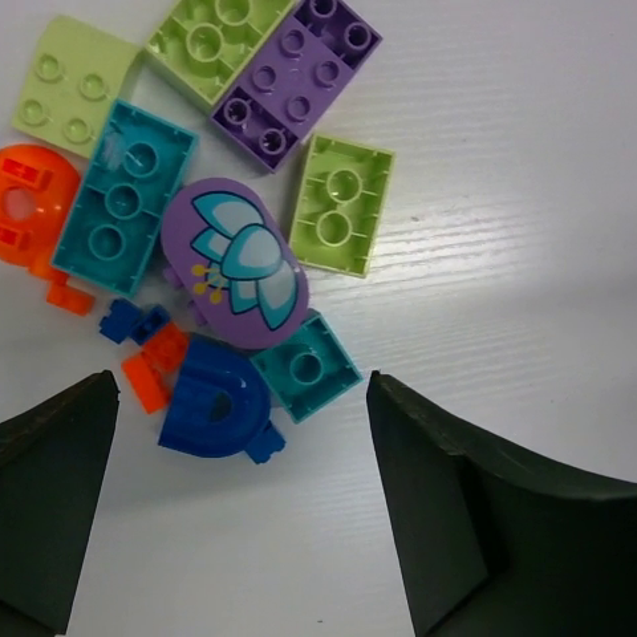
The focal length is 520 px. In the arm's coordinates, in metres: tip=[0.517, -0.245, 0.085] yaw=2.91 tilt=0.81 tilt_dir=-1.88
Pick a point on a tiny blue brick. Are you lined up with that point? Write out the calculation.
Tiny blue brick: pixel (307, 370)
Spot straight below the gripper: (234, 358)
Gap right in the image ≈ 0.028 m
Gap up in the image ≈ -0.005 m
Image right, in the arm's axes = (cos(yaw), sin(yaw)) = (cos(2.91), sin(2.91)) = (-0.973, 0.230)
Image up, in the arm's axes = (-sin(yaw), cos(yaw)) = (-0.230, -0.973)
Move = gap right × image right + gap up × image up = 0.028 × (-0.973, 0.230) + (-0.005) × (-0.230, -0.973) = (-0.026, 0.011) m
Goal = tip + move = (0.517, -0.245) + (-0.026, 0.011) = (0.491, -0.234) m
Length of the move = √((-0.026)² + 0.011²) = 0.028 m
Lined up (within 0.02 m)? 0.028 ≥ 0.02, so no
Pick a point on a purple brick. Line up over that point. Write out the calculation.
Purple brick: pixel (319, 47)
Spot straight below the gripper: (234, 358)
Gap right in the image ≈ 0.031 m
Gap up in the image ≈ 0.114 m
Image right, in the arm's axes = (cos(yaw), sin(yaw)) = (cos(2.91), sin(2.91)) = (-0.973, 0.230)
Image up, in the arm's axes = (-sin(yaw), cos(yaw)) = (-0.230, -0.973)
Move = gap right × image right + gap up × image up = 0.031 × (-0.973, 0.230) + 0.114 × (-0.230, -0.973) = (-0.056, -0.104) m
Goal = tip + move = (0.517, -0.245) + (-0.056, -0.104) = (0.461, -0.349) m
Length of the move = √((-0.056)² + (-0.104)²) = 0.118 m
Already lined up (within 0.02 m)? 0.118 ≥ 0.02, so no
